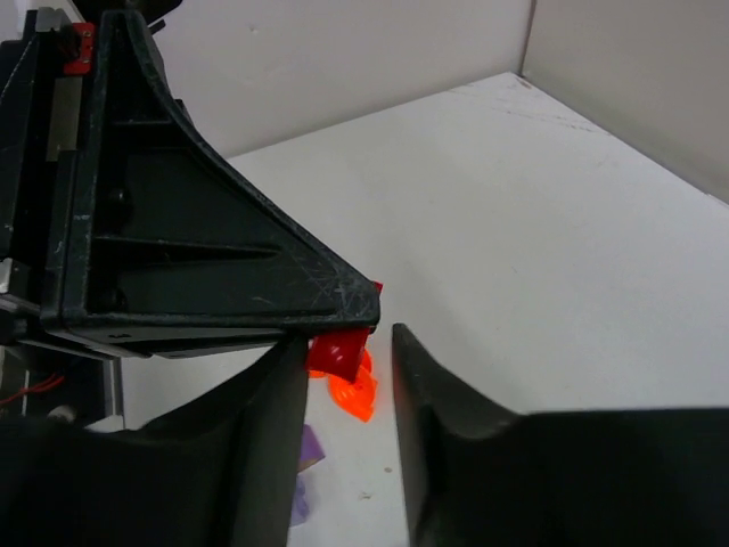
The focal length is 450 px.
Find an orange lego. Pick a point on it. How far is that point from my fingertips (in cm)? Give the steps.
Where the fingertips would meet: pixel (351, 335), depth ≈ 14.9 cm
Orange lego: pixel (358, 394), depth ≈ 39.8 cm
Ahead = object depth − fingertip depth = 39.8 − 14.9 = 24.9 cm
Right of the fingertips ≈ -0.3 cm
Down from the fingertips ≈ 8.5 cm
Distance = √(ahead² + right² + down²) = √(24.9² + (-0.3)² + 8.5²) = 26.3 cm
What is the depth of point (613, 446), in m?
0.032
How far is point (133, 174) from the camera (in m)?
0.136
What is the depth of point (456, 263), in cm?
50.7
